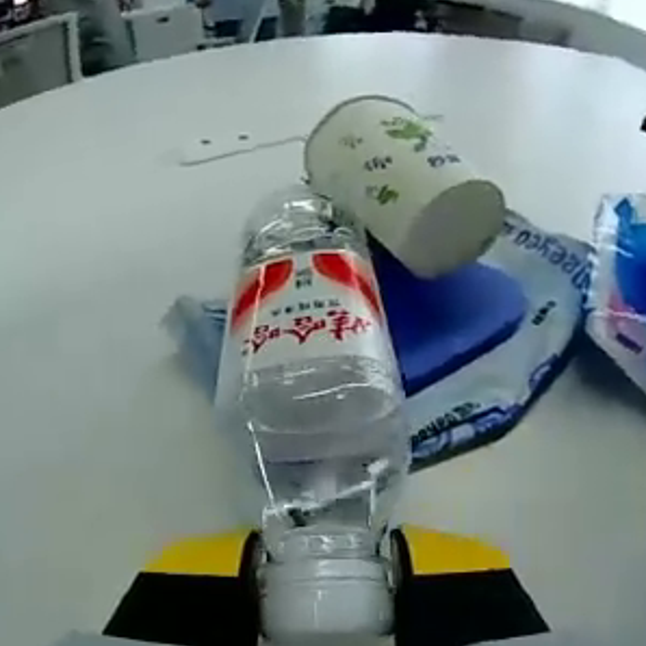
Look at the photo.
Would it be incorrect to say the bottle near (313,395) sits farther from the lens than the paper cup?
yes
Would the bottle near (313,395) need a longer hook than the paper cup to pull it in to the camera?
no
